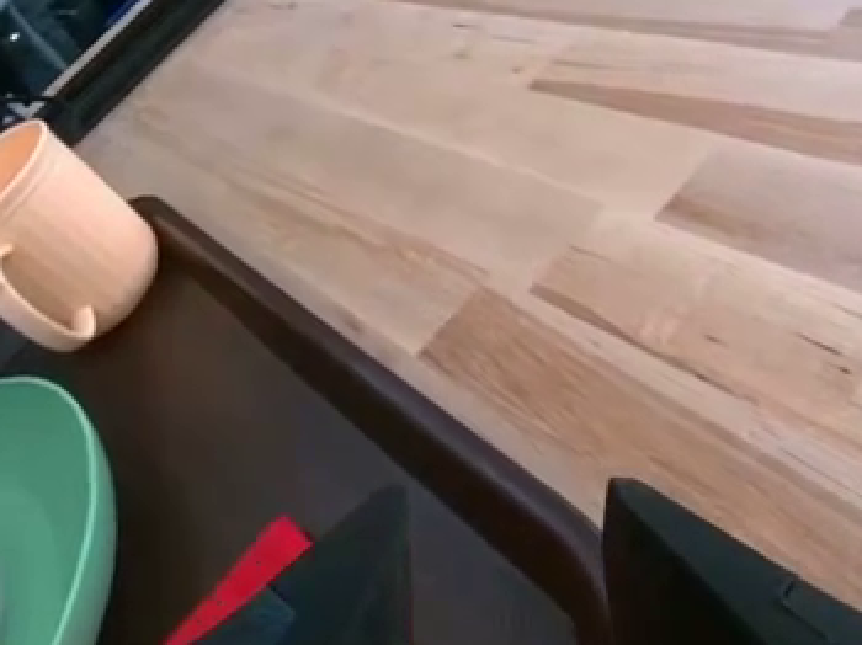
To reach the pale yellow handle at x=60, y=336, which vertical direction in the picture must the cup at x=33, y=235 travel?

Down

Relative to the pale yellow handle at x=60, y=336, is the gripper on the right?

Yes

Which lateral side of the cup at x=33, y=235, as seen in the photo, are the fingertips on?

Right

